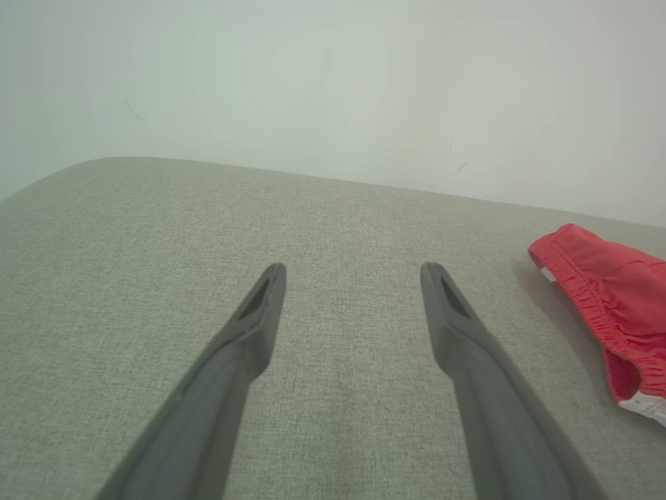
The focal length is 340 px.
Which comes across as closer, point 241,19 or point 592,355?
point 592,355

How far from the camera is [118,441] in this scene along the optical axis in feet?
0.510

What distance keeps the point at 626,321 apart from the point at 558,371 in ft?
0.193

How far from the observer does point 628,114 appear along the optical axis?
21.99 inches

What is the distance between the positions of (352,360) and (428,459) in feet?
0.219

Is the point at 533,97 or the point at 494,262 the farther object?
the point at 533,97

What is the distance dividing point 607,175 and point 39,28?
1001 mm

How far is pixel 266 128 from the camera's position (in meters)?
0.577

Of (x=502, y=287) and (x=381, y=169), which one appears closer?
(x=502, y=287)

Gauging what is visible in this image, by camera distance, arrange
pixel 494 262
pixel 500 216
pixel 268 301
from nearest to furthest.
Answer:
pixel 268 301
pixel 494 262
pixel 500 216

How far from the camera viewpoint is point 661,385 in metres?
0.170

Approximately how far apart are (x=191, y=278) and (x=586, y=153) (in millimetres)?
705

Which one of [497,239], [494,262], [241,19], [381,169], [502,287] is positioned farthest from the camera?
[381,169]

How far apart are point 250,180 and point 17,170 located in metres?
0.516

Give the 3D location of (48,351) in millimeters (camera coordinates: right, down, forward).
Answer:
(-162, 57, 188)

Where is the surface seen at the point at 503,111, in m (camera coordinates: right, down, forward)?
(0.293, -0.239, 0.562)

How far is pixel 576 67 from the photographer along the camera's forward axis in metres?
0.525

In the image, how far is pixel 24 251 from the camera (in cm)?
25.7

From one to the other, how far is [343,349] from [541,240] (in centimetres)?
19.7

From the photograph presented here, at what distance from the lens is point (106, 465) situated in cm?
14.7

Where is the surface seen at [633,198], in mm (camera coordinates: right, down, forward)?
(614, -106, 636)

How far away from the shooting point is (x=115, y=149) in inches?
23.37

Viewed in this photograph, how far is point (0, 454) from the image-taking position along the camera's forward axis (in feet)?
0.478
